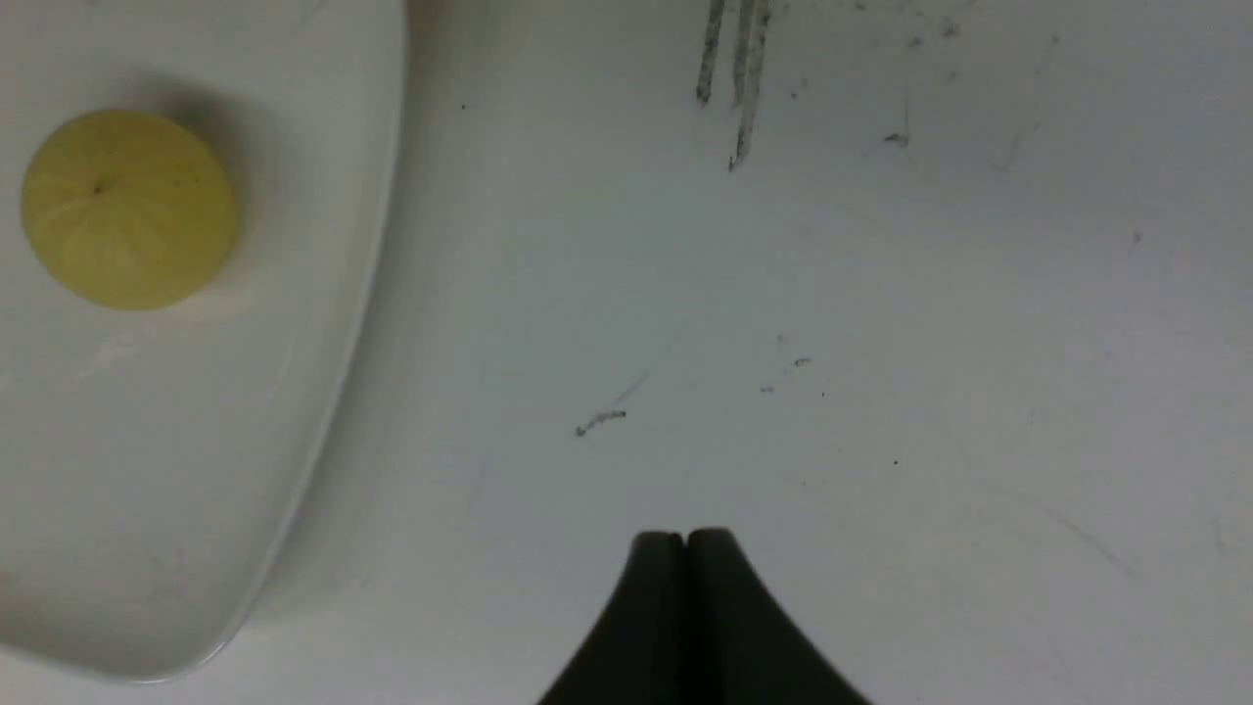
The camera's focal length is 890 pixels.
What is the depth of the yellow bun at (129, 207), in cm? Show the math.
True size ~ 5.7 cm
Endpoints: (66, 288), (191, 131)
Apparent size = sqrt((191 - 66)**2 + (288 - 131)**2) = 201 px
Distance = focal length * true size / apparent size = 890 * 5.7 / 201 = 25.2 cm
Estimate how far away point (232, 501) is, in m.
0.274
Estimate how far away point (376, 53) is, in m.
0.259
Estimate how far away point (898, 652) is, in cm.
25.7
